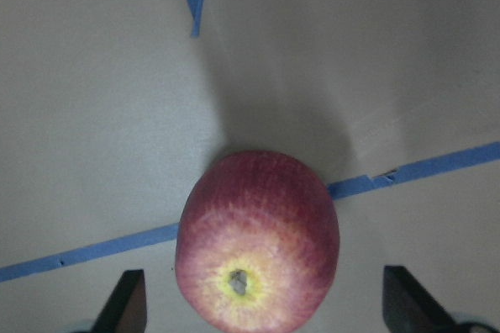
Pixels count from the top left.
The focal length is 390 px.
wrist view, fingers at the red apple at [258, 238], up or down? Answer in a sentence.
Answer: Per the wrist feed, pointing the jaws at the red apple at [258, 238] needs a move up.
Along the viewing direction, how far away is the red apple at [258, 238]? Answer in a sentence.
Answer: The estimated depth of the red apple at [258, 238] from the camera is 15.4 centimetres.
